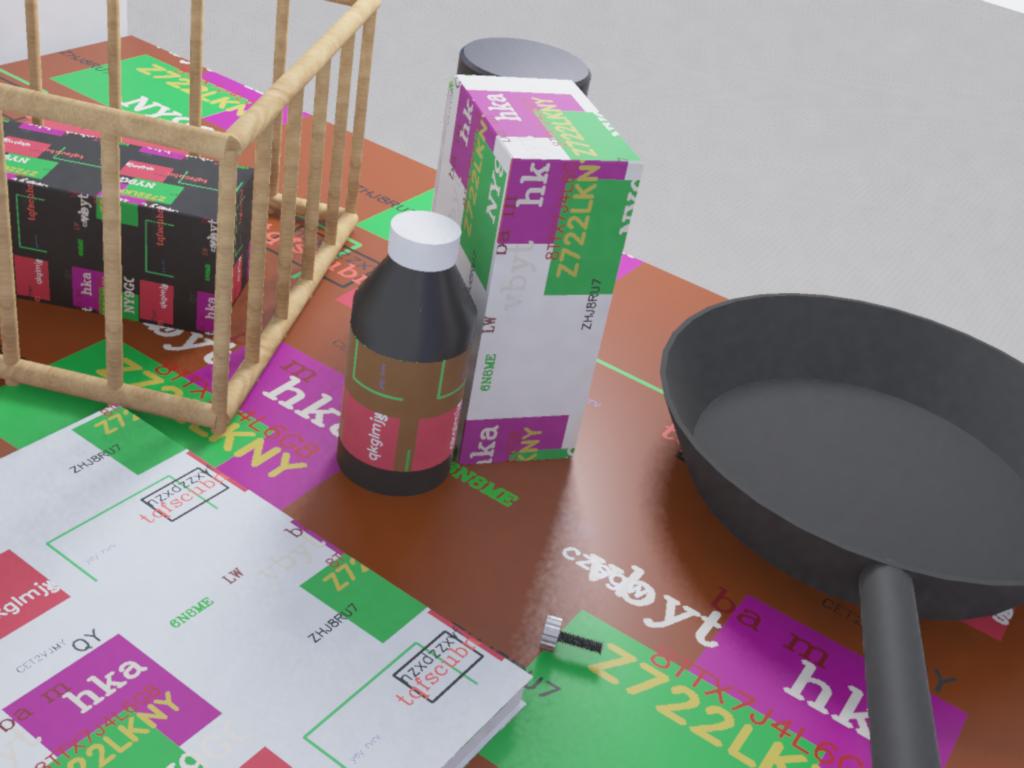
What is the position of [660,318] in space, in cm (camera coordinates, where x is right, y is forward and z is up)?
(9.1, 74.1, 4.0)

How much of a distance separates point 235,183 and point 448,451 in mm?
155

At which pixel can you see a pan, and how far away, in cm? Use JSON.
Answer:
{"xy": [861, 471], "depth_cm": 63.3}

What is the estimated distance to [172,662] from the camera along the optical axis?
1.440ft

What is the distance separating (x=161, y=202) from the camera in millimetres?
612

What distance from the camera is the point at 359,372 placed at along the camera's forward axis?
20.99 inches

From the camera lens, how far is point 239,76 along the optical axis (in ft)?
8.971

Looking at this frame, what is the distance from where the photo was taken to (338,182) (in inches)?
27.60

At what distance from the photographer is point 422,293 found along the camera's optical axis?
20.16 inches

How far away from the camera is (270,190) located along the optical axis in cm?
76.1

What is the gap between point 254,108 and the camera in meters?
0.524

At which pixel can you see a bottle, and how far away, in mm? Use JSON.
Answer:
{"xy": [407, 361], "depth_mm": 520}

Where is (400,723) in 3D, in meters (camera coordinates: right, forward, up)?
(-0.040, 0.433, -0.121)

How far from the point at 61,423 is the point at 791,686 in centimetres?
34.9

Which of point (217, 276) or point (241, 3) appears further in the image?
point (241, 3)

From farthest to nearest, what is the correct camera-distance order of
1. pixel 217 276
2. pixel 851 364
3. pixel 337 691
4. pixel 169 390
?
1. pixel 851 364
2. pixel 169 390
3. pixel 217 276
4. pixel 337 691

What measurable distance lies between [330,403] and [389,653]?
0.606 ft

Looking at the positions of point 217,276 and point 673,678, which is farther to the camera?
point 217,276

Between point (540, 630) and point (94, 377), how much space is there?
24.7 centimetres
